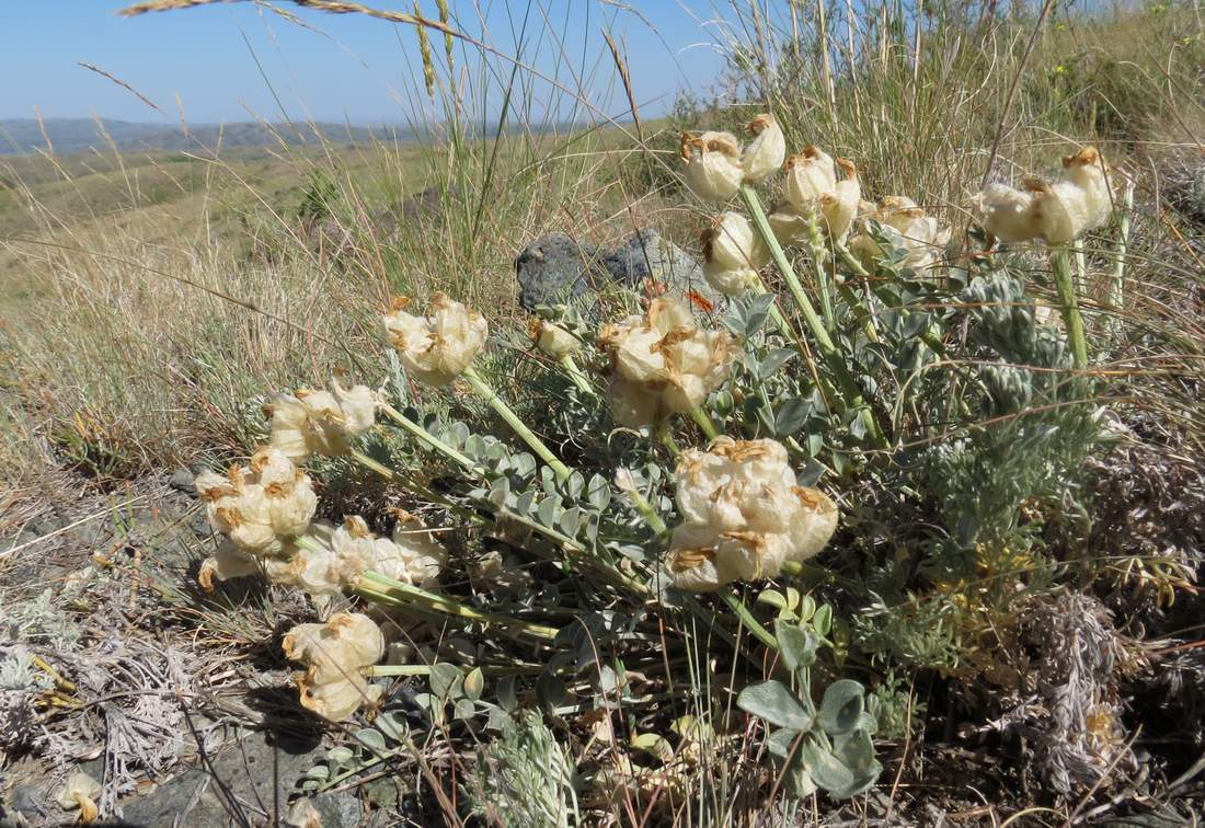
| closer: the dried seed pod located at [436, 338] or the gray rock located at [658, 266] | dried seed pod |
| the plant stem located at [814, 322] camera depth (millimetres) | 387 |
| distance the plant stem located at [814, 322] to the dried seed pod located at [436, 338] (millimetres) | 137 |
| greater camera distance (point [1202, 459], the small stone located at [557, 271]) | small stone located at [557, 271] |
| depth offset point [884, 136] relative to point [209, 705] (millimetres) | 327 |
